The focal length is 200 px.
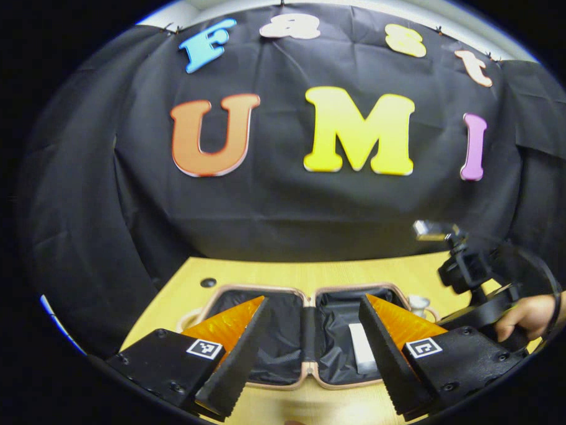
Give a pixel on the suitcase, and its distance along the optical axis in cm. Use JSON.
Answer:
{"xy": [270, 288], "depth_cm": 41.9}

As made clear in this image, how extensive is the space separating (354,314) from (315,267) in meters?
0.236

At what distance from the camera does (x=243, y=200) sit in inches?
22.93

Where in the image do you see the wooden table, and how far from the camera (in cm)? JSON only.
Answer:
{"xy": [307, 272], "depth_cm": 57.2}

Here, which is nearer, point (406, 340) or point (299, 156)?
point (406, 340)

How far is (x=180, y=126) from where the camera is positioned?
1.778 ft

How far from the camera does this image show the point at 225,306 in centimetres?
36.7

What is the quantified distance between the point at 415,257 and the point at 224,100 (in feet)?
2.986

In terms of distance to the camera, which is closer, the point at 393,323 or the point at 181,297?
the point at 393,323

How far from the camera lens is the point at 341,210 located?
556mm

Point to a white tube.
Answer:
(362, 355)

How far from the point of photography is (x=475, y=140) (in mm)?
406

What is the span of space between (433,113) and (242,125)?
2.025 ft

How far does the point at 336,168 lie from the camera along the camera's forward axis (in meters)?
0.522

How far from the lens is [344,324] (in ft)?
1.111

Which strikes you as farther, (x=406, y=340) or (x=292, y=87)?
(x=292, y=87)

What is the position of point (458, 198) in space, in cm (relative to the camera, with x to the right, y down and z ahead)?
(62.3, -6.1, 49.6)

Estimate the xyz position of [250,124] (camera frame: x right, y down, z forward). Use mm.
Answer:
(-105, -290, 521)

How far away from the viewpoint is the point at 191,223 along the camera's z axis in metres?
0.623

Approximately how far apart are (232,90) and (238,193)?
380 mm
